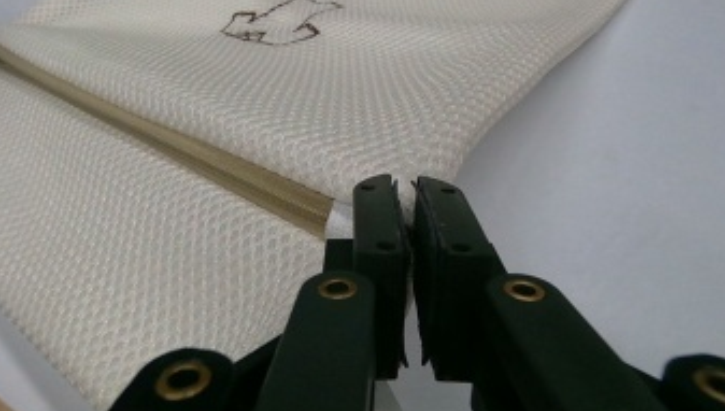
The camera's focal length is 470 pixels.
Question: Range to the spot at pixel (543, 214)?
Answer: Roughly 17.9 centimetres from the viewpoint.

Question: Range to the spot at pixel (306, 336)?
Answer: Roughly 6.2 centimetres from the viewpoint.

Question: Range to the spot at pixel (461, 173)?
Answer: Roughly 19.2 centimetres from the viewpoint.

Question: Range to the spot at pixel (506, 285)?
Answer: Roughly 7.2 centimetres from the viewpoint.

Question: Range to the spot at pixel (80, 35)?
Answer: Roughly 25.2 centimetres from the viewpoint.

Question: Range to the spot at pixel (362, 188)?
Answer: Roughly 10.0 centimetres from the viewpoint.

